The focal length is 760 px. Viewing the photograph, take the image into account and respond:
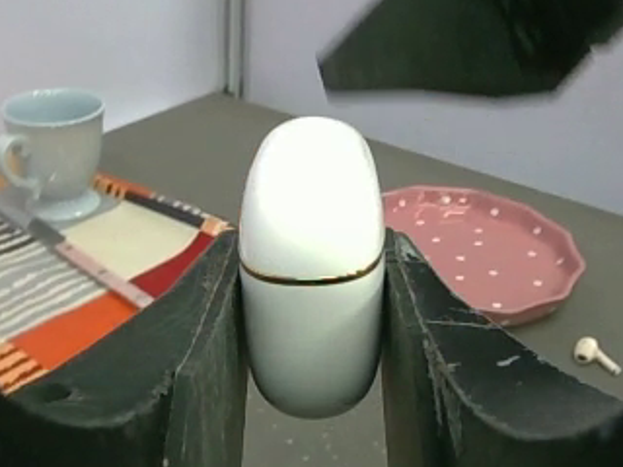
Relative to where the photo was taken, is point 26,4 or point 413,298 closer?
point 413,298

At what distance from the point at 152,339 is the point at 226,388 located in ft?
0.045

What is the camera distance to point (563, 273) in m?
0.612

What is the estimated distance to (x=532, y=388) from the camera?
7.9 cm

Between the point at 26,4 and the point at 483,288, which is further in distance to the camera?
the point at 26,4

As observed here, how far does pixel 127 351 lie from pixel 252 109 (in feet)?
2.786

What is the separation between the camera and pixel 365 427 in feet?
1.544

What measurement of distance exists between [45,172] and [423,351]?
0.586 meters

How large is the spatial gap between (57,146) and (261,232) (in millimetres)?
544

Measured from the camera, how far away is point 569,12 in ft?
0.747

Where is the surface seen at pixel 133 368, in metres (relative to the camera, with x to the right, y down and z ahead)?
(-0.020, 0.015, 0.085)

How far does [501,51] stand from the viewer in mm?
240

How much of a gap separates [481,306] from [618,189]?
0.967ft

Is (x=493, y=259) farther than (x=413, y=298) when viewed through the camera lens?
Yes

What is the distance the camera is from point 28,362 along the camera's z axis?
495mm

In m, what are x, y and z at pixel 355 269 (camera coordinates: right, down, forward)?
(0.006, 0.005, 0.112)

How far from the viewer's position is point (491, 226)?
67.8cm

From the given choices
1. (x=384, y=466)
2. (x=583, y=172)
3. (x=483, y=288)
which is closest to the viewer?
(x=384, y=466)

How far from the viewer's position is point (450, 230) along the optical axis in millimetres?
669

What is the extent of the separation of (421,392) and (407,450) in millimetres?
13

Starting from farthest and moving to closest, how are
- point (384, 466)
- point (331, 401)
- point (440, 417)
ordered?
point (384, 466)
point (331, 401)
point (440, 417)

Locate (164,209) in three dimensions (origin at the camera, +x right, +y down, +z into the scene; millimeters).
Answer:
(-129, -22, 670)

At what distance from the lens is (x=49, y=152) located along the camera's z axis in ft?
2.014
